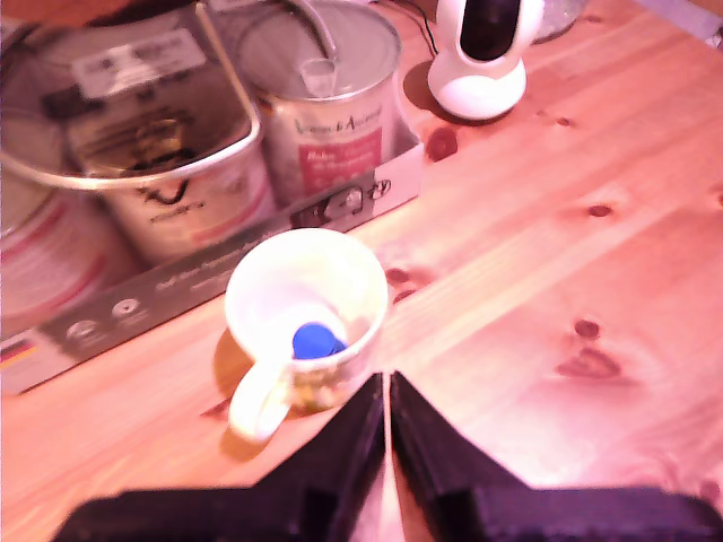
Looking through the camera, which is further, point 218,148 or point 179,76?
point 179,76

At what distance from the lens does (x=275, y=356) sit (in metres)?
0.242

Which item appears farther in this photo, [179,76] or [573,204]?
[573,204]

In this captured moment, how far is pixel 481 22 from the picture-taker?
0.382 metres

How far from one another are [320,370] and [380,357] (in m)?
0.089

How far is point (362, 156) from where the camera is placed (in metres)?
0.329

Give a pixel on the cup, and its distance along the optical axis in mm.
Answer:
(272, 296), 302 mm

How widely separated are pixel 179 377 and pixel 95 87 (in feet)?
0.583

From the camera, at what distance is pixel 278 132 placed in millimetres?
308

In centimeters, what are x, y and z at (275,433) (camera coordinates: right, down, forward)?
(-5.0, 9.5, 30.2)

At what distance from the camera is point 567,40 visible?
0.512 meters

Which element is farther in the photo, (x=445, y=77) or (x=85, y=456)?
(x=445, y=77)

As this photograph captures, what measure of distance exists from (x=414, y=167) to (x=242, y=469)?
227 millimetres

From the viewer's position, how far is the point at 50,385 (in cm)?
32.0

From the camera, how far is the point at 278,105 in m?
0.293

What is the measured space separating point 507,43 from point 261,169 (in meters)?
0.216

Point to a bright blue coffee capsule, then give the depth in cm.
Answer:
[318,340], 27.9 cm

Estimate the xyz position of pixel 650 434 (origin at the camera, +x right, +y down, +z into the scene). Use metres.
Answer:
(0.167, 0.094, 0.297)

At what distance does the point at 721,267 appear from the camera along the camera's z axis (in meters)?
0.361
